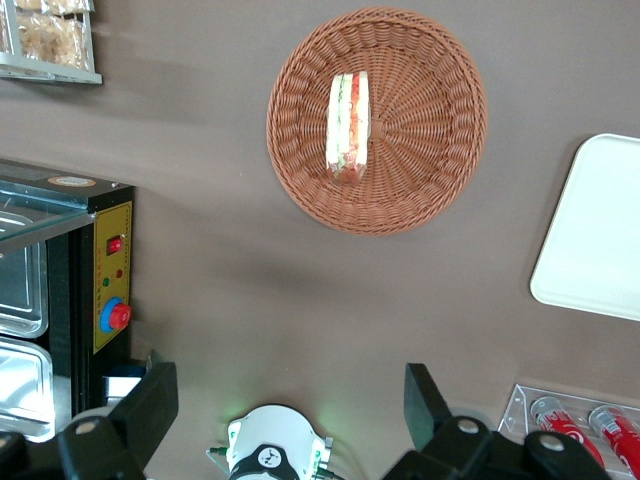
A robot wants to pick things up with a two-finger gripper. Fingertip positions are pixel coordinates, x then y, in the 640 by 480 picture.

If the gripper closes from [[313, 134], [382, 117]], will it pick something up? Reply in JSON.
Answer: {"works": true}

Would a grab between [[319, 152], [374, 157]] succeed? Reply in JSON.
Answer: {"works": true}

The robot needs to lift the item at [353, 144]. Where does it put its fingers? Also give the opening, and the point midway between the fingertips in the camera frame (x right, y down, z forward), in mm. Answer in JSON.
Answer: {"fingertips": [[319, 126], [376, 126]], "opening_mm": 72, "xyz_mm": [31, -150, 489]}

